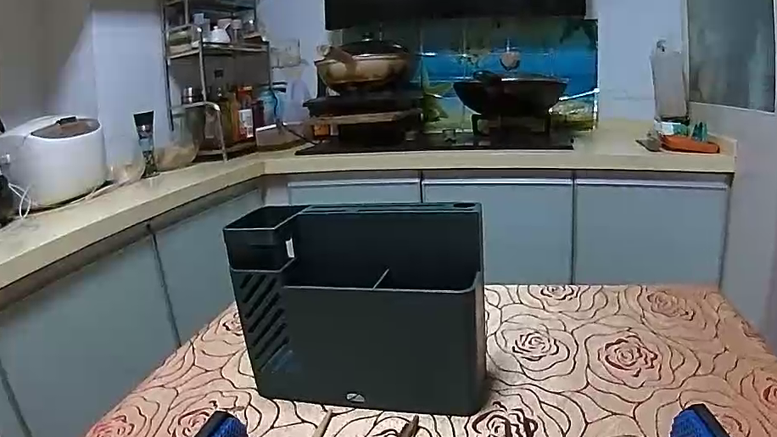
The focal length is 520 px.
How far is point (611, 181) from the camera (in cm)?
116.3
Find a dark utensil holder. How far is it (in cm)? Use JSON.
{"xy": [380, 309], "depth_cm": 39.7}
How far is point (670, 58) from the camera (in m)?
1.434
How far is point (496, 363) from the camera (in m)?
0.500
